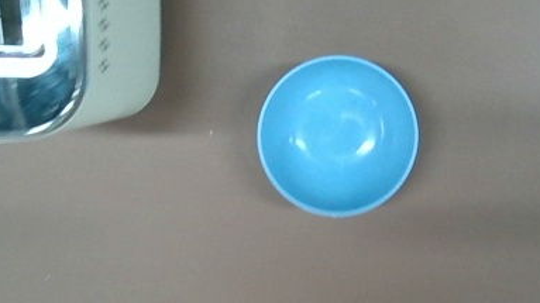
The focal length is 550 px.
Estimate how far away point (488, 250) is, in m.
0.534
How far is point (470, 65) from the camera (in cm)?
49.6
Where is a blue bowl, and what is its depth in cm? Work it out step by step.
Pixel: (337, 123)
Edges: (258, 136), (418, 136)
Span in the image = 418 − 258 = 160 px
Real span ≈ 13.8 cm
Depth = focal length × real span / span in the image = 550 × 13.8 / 160 = 47.4 cm
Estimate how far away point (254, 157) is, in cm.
52.1
